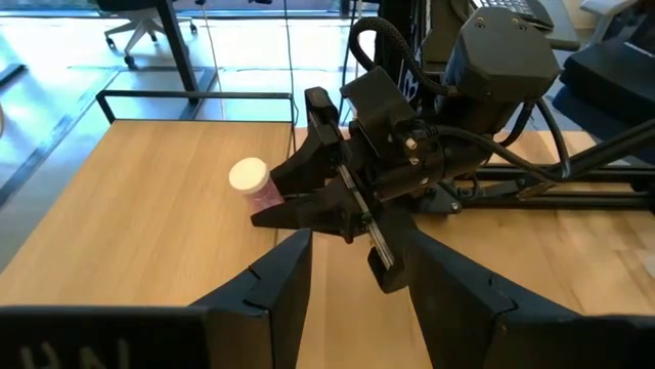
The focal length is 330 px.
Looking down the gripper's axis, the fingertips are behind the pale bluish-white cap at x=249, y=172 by 4.8 in.
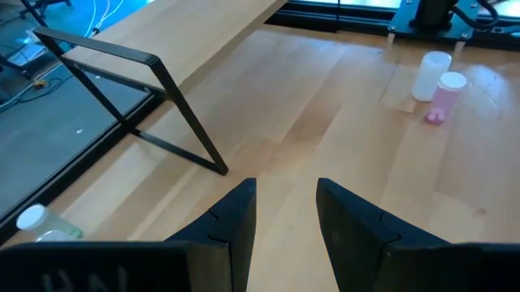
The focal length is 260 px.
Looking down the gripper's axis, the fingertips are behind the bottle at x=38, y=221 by 5.2 in.
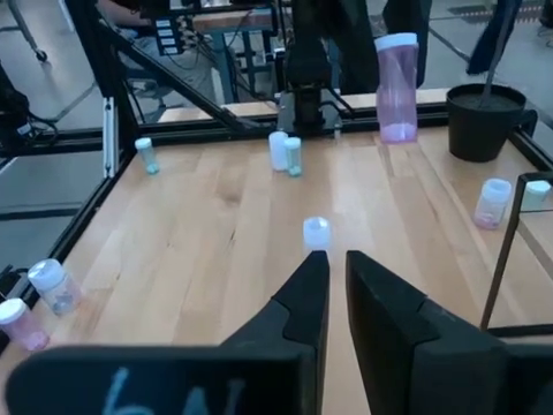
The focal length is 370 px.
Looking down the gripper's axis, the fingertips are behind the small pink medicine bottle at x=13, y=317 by 8.1 in.
